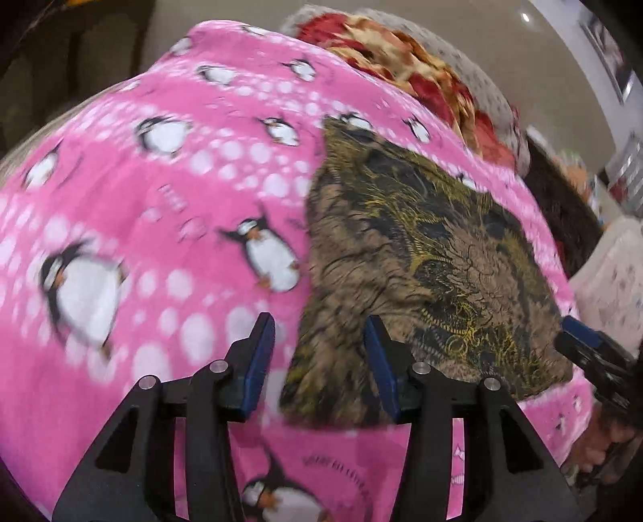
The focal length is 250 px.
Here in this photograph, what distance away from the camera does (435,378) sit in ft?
0.225

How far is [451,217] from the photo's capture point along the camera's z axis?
23.2 cm

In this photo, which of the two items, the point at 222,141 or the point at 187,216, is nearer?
the point at 187,216

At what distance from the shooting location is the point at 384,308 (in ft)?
0.453

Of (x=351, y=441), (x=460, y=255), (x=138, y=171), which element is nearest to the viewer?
(x=351, y=441)

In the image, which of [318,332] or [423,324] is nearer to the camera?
[318,332]

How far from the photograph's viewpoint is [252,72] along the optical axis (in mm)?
227

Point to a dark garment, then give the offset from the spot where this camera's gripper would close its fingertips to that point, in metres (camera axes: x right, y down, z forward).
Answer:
(422,249), offset (0.079, -0.044, 0.047)

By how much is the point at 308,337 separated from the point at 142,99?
0.243 meters

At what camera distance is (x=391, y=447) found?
9.9cm

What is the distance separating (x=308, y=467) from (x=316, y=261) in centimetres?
10.9

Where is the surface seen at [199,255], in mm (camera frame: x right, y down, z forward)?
(-59, -3, 114)

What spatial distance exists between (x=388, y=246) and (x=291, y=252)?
0.069 m

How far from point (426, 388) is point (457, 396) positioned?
1.4 cm

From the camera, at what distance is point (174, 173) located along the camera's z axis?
0.131 metres

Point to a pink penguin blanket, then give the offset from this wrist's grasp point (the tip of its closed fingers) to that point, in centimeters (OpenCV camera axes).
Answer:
[161, 201], offset (-8.9, -6.9, -1.3)

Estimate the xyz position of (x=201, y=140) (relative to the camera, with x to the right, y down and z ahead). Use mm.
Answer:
(-88, -92, 156)

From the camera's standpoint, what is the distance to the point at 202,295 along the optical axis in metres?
0.104

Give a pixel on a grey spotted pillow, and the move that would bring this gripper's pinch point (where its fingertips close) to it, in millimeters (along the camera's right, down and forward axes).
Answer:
(494, 92), offset (769, -773, 550)

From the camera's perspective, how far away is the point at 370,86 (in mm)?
278
